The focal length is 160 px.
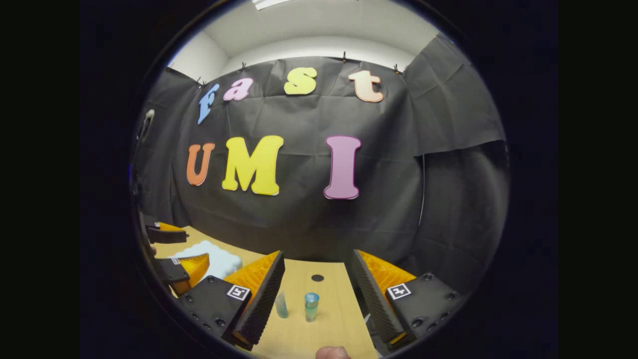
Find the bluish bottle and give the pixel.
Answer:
(311, 305)

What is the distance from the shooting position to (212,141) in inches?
33.53

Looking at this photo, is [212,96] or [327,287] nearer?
[327,287]

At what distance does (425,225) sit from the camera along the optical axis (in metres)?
0.76

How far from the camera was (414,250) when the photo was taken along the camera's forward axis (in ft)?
2.67

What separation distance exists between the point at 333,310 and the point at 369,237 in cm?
47.4

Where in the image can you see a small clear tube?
(281, 304)

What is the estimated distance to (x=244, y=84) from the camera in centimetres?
76.5

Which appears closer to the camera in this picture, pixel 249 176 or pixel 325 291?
pixel 325 291

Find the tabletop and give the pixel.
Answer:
(329, 324)

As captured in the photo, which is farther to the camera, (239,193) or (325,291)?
(239,193)

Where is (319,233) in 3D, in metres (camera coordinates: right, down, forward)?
(0.019, 0.221, 0.809)

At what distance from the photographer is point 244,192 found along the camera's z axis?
0.83 m

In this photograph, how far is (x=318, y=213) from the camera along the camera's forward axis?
0.80 m

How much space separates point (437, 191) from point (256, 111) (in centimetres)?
111.8

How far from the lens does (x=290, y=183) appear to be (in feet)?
2.59

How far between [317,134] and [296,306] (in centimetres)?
86.2

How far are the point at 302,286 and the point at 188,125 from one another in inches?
58.02

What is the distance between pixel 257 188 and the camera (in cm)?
80.8

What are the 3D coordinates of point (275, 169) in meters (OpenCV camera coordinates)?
(-0.200, -0.141, 0.794)

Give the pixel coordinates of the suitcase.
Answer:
(209,259)
